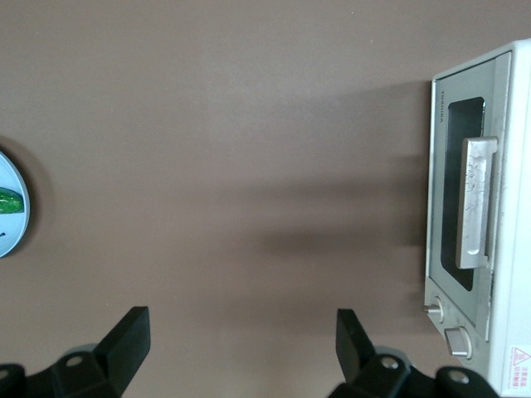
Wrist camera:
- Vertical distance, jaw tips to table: 374 mm
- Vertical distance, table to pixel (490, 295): 196 mm
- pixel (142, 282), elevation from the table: 0 mm
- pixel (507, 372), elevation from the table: 204 mm
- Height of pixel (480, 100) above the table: 149 mm
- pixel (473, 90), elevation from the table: 135 mm
